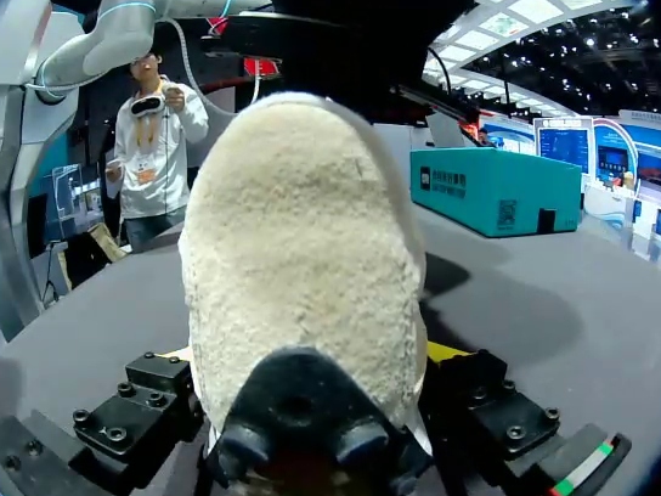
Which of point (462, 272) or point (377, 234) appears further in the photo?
point (462, 272)

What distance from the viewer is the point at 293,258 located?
6.0 centimetres

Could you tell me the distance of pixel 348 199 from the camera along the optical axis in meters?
0.064

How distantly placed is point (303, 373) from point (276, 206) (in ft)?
0.132

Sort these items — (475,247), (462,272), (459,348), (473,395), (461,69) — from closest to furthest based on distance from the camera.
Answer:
(473,395) < (459,348) < (462,272) < (475,247) < (461,69)

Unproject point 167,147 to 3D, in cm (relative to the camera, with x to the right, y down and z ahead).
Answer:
(-79.6, -49.8, 101.2)

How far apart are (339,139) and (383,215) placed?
2.3 centimetres

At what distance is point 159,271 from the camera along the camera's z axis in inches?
11.05

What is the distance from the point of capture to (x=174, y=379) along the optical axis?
0.061m

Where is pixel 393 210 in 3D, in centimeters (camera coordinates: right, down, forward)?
(1.7, -1.0, 6.7)

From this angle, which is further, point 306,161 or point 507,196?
point 507,196

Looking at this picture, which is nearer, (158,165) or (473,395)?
(473,395)

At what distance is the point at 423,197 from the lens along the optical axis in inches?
23.67

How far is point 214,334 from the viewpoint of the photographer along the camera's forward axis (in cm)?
5.8

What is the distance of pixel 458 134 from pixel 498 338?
0.744 m

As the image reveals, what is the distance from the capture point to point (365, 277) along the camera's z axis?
61 mm

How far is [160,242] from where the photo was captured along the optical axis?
0.412 meters

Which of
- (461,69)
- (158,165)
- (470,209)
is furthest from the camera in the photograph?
(461,69)

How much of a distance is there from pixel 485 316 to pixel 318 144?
0.184 meters

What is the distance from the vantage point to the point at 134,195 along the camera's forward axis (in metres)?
0.955

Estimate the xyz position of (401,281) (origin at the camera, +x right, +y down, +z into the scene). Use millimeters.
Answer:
(18, 8, 63)

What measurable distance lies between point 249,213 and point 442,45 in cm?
558.2

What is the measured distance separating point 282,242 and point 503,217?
40.5 centimetres
